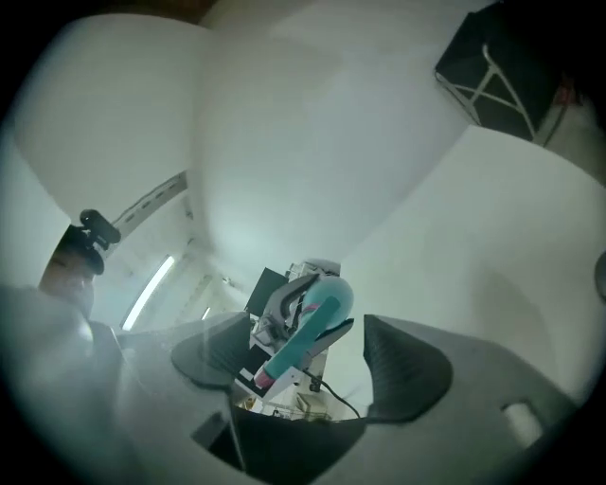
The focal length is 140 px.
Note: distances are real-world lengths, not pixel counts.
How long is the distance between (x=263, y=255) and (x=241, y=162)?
4.531 feet

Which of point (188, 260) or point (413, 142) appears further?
point (188, 260)

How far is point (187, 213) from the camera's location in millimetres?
2003

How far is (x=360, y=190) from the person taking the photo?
116.3cm

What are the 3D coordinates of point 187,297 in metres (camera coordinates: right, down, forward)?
(-3.243, 1.539, 3.139)

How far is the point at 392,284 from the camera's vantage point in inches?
14.97

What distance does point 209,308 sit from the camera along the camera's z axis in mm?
4150

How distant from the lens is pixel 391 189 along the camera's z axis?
1.07m

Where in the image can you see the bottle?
(308, 332)

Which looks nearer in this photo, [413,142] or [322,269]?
[413,142]

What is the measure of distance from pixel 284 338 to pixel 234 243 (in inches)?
89.59

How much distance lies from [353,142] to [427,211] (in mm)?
856

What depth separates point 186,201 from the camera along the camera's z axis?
70.70 inches

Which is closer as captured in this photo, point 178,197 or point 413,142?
point 413,142

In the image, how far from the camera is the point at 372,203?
3.963ft

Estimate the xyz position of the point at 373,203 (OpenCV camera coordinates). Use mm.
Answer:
(631, -357, 1207)

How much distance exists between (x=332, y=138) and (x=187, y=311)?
4.77 meters

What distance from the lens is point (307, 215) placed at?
1487mm
